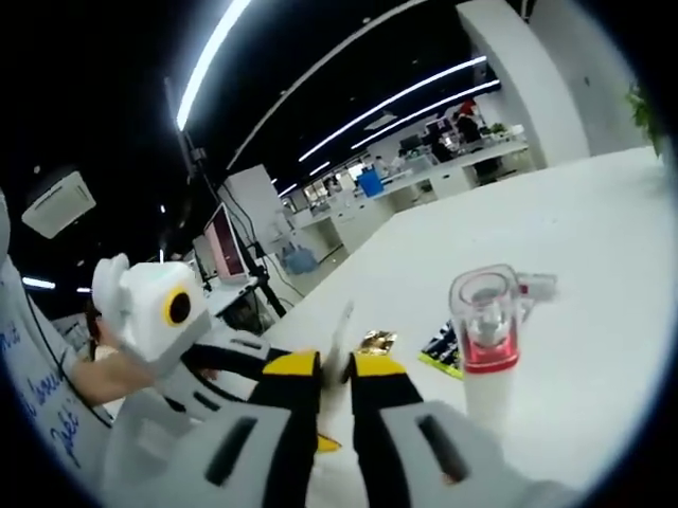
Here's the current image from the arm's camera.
- When you look at this photo, can you tell me which of the two, the spot at column 370, row 258 or the pump bottle located at column 485, row 349, is positioned farther away from the camera that took it?
- The spot at column 370, row 258
- What's the range from the camera to the spot at column 483, row 212?
- 58.4 centimetres
- How far off is the spot at column 402, row 88 from whoever took this picture?
- 344.5 centimetres
- What depth would a depth sensor at the camera report for the spot at column 461, row 201?
- 80.7 centimetres
- Find the depth of the spot at column 271, row 267.
- 214.8 centimetres
- Please compare the spot at column 388, row 242 and the spot at column 466, row 140 and say which is nearer to the camera.
- The spot at column 388, row 242
- What's the 3D distance the pump bottle located at column 485, row 349 to the spot at column 402, row 88?
- 490.6 centimetres
